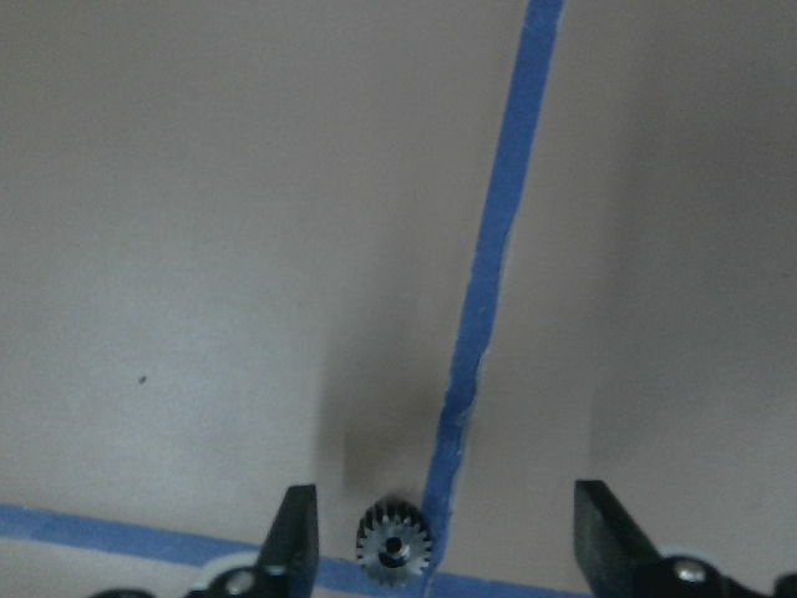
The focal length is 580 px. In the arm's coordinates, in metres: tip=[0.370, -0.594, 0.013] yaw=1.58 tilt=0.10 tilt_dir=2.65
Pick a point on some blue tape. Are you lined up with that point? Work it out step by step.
Blue tape: pixel (541, 24)
Where the gripper would land: (437, 485)
Error right in the picture ~ 0.031 m
Error up in the picture ~ 0.136 m
Picture right, in the arm's axes = (cos(yaw), sin(yaw)) = (cos(1.58), sin(1.58)) = (-0.009, 1.000)
Picture up, in the arm's axes = (-sin(yaw), cos(yaw)) = (-1.000, -0.009)
Move = error right * picture right + error up * picture up = 0.031 * (-0.009, 1.000) + 0.136 * (-1.000, -0.009) = (-0.136, 0.030) m
Target = tip + move = (0.370, -0.594) + (-0.136, 0.030) = (0.234, -0.564) m
Distance to move = sqrt((-0.136)**2 + 0.030**2) = 0.139 m
Lined up (within 0.02 m)? 0.139 >= 0.02, so no
